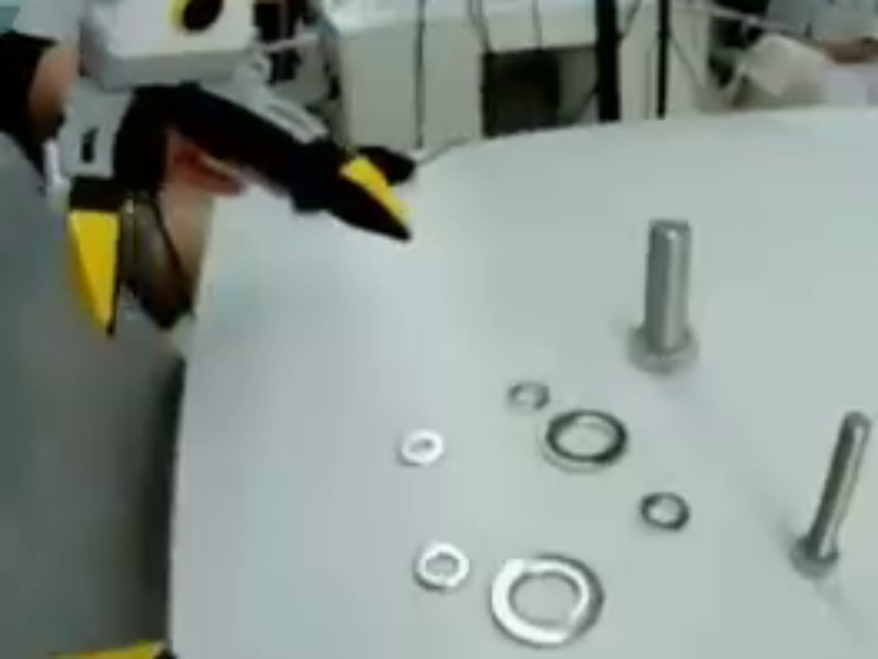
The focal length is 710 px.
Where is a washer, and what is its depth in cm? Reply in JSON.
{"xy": [540, 630], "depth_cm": 20.5}
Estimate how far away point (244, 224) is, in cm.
50.4
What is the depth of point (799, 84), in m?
1.880
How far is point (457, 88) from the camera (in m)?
1.910
